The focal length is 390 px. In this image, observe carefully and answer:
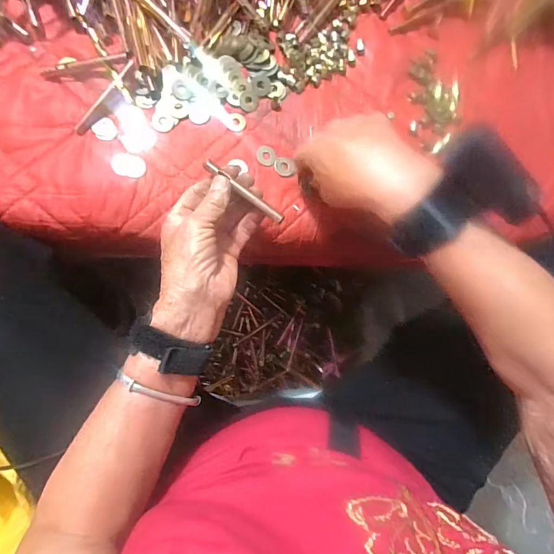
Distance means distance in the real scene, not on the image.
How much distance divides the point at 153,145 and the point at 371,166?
23.6 cm

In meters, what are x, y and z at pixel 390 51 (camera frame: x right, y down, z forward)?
(0.137, -0.272, 0.467)

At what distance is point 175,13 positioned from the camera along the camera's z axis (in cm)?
41.4

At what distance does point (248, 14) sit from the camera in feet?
1.401

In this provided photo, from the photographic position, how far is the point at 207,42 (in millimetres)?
416

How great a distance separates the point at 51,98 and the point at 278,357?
0.526 m

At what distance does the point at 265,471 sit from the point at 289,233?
0.231 metres

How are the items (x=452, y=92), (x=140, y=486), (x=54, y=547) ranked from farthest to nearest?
(x=452, y=92), (x=140, y=486), (x=54, y=547)

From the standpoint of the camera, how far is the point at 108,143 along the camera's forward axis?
1.309 ft

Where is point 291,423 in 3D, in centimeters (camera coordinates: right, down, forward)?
(1.4, 14.2, 37.5)

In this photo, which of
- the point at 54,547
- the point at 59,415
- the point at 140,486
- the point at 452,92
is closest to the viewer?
the point at 54,547

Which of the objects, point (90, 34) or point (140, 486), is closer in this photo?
point (140, 486)

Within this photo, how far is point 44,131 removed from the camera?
1.287 ft

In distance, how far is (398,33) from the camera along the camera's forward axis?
1.556 feet

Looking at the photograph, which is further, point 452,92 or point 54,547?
point 452,92

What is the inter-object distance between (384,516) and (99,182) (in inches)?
14.92

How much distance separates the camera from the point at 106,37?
41.2 cm

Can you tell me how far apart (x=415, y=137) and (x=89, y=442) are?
44.0 cm

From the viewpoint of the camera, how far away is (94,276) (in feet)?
1.381

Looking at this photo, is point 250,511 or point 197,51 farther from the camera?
point 197,51

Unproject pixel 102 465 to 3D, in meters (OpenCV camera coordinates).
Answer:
(-0.127, 0.138, 0.283)

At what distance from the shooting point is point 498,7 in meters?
0.486
